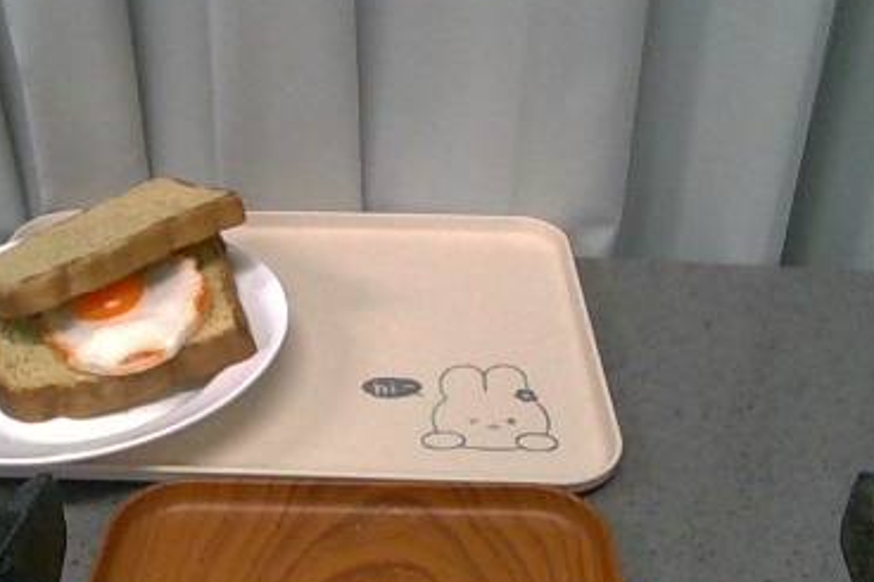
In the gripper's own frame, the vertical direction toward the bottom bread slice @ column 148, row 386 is down.
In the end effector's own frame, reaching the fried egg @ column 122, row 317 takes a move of 134 mm left, 196 mm down and 349 mm forward.
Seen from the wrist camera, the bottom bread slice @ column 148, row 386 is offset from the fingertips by 117 mm left.
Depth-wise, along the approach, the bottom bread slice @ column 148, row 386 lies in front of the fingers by 318 mm.
